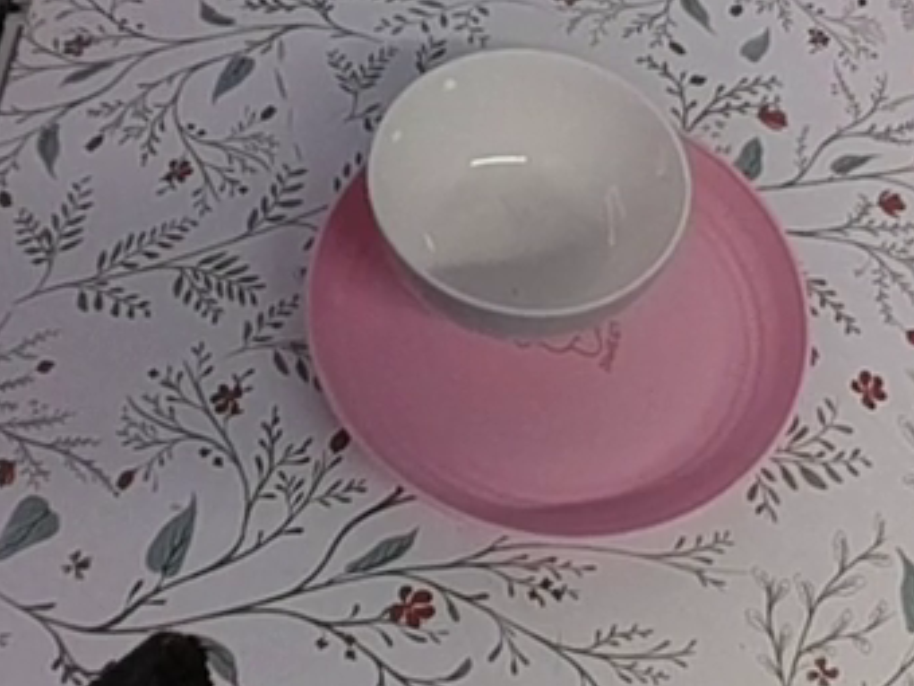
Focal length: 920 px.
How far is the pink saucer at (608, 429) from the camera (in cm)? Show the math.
True size ≈ 19.1 cm
Opposite edges: (318, 372), (805, 325)
Size in the image = √((805 − 318)² + (372 − 325)²) = 489 px
Depth = focal length × true size / size in the image = 920 × 19.1 / 489 = 35.9 cm
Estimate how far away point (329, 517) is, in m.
0.315
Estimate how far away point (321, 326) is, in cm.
32.9
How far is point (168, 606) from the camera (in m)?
0.285
